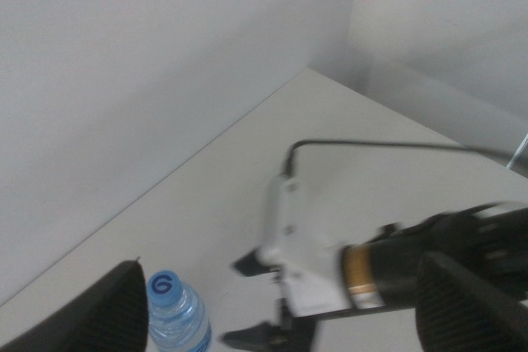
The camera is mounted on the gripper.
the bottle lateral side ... left
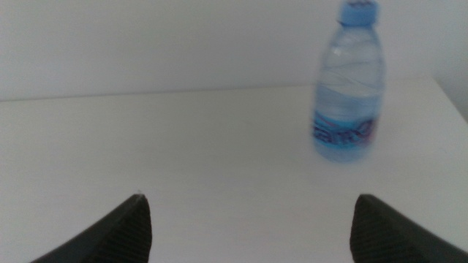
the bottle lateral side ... right
